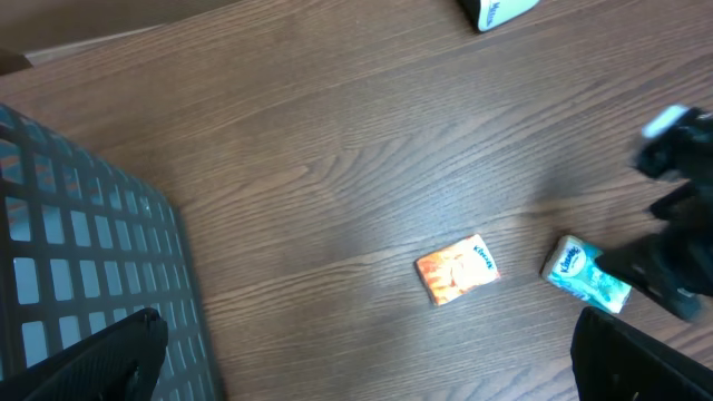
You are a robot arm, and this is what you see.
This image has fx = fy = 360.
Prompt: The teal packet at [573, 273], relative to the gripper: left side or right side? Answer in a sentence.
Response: Aligning the TCP with the teal packet at [573, 273] requires a shift to the right.

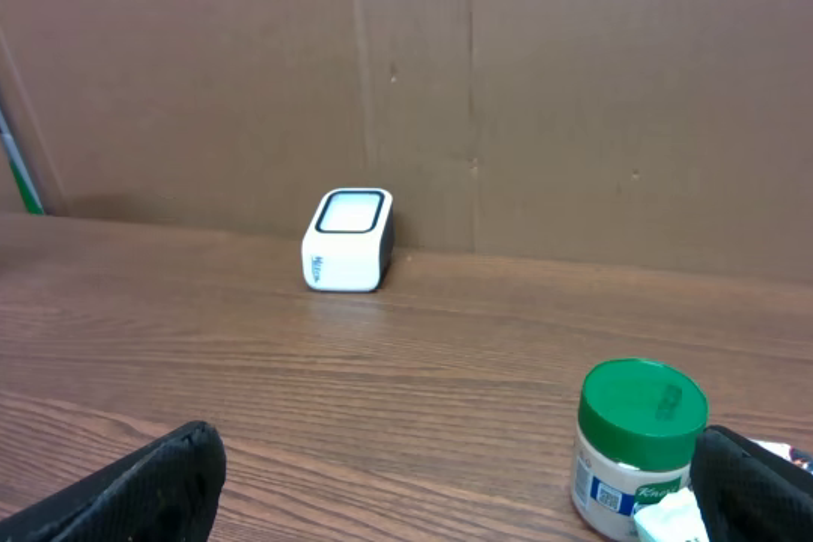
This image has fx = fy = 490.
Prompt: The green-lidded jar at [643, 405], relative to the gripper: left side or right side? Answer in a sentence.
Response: Aligning the TCP with the green-lidded jar at [643, 405] requires a shift to the right.

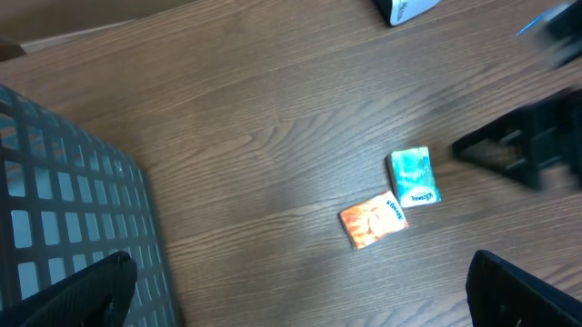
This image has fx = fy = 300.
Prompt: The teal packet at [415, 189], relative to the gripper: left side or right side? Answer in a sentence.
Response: Aligning the TCP with the teal packet at [415, 189] requires a shift to the right.

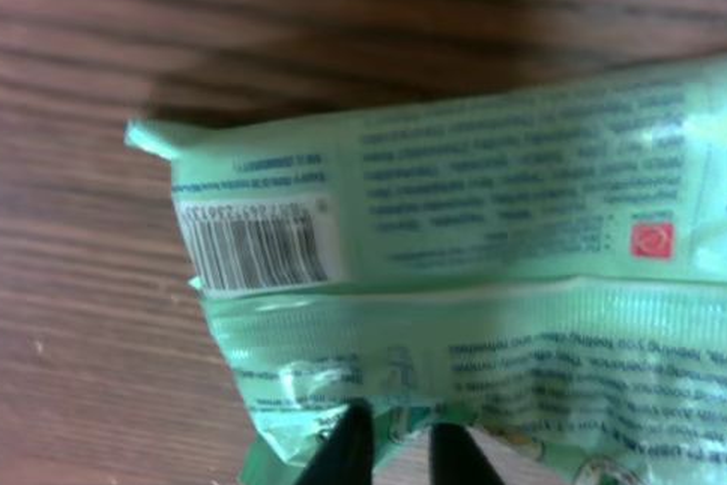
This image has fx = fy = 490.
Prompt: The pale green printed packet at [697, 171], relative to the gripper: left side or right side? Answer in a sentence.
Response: Aligning the TCP with the pale green printed packet at [697, 171] requires a shift to the right.

